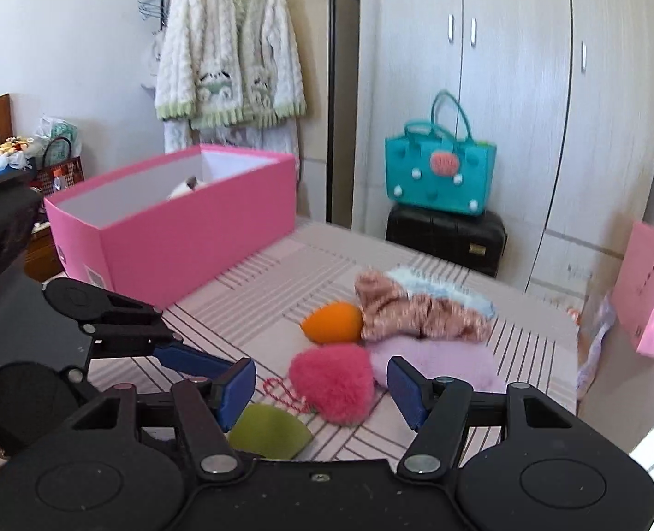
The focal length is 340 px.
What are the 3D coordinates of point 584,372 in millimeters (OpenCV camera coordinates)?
(884, 347, 891)

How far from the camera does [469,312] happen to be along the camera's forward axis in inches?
9.65

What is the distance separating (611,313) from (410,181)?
0.779 meters

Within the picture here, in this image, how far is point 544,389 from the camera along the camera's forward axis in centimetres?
24.8

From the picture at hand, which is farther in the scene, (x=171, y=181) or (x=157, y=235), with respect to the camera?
(x=171, y=181)

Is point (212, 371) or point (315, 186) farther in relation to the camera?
point (315, 186)

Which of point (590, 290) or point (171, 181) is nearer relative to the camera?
point (171, 181)

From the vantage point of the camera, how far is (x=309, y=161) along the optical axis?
1437 millimetres

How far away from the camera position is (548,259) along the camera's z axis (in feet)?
3.301

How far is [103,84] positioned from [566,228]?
1.933 metres

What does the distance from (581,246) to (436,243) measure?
0.539 meters

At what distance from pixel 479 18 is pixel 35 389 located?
122.4cm

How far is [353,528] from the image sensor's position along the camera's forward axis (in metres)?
0.039

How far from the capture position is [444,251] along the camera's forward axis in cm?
95.2

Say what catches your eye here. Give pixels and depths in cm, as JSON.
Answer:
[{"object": "black case", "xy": [444, 235], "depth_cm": 93.4}, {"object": "teal bag", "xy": [438, 171], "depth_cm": 89.0}, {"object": "pink heart", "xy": [332, 380], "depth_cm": 22.0}, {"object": "green sponge", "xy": [269, 432], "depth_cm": 19.0}, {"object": "open pink box", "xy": [177, 235], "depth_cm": 31.4}]

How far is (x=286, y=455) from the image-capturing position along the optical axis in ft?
0.597

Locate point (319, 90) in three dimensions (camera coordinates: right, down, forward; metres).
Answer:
(-0.026, -0.710, 1.263)

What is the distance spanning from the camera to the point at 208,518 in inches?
1.54
